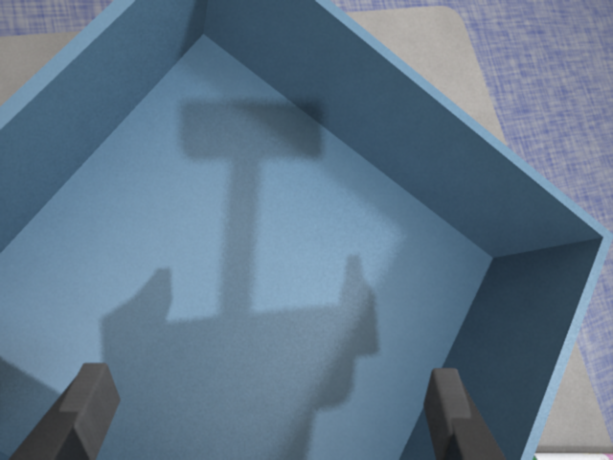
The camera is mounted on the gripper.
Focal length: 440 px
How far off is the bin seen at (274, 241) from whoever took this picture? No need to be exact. 22 centimetres
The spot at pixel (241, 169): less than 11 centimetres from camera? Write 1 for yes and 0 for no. 0
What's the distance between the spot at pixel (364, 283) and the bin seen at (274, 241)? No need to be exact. 5 centimetres
